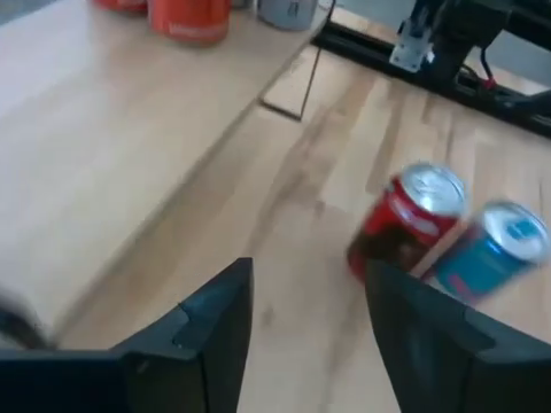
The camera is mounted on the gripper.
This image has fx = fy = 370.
- Of the right or left border of the picture, which does the red can seen at 405,224 sit nearer to?
= right
- Sharing only one half of the picture, left or right, which half would mostly show the red can seen at 405,224?
= right
- If the goal is to get the blue can seen at 487,248 farther from the photo's vertical midline, should I tap its right or left side?
= left
- Moving the blue can seen at 487,248 away from the photo's centre by pulling: which side is the puller on, left or right?
= right
